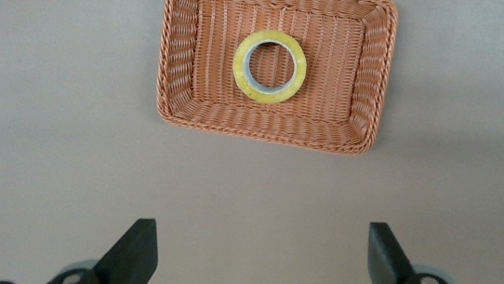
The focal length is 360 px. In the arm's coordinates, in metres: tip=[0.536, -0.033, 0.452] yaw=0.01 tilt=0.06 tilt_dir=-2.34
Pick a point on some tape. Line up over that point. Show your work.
Tape: pixel (263, 94)
Spot straight below the gripper: (292, 106)
Gap right in the picture: about -0.044 m
Gap up in the picture: about 0.025 m
Picture right, in the arm's axes = (cos(yaw), sin(yaw)) = (cos(0.01), sin(0.01)) = (1.000, 0.010)
Picture up, in the arm's axes = (-sin(yaw), cos(yaw)) = (-0.010, 1.000)
Move = gap right * picture right + gap up * picture up = -0.044 * (1.000, 0.010) + 0.025 * (-0.010, 1.000) = (-0.044, 0.025) m
Target = tip + move = (0.536, -0.033) + (-0.044, 0.025) = (0.492, -0.008) m
Distance to move = sqrt((-0.044)^2 + 0.025^2) = 0.051 m
Lined up to begin with (within 0.02 m)? 0.051 >= 0.02, so no
